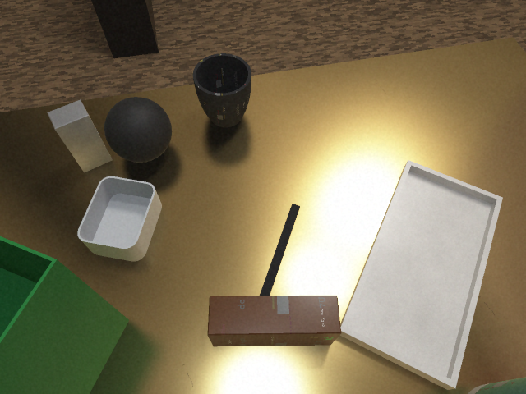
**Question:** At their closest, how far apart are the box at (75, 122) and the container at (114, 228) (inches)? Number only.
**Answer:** 1.6

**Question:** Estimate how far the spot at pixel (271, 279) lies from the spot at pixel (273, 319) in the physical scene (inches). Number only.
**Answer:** 2.6

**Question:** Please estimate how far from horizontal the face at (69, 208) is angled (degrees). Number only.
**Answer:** 0

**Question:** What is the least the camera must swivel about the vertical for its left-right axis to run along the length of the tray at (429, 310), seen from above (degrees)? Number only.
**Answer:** 63

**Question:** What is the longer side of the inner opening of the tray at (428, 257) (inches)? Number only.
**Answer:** 7.3

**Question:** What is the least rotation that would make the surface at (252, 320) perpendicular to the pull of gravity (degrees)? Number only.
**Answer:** 0

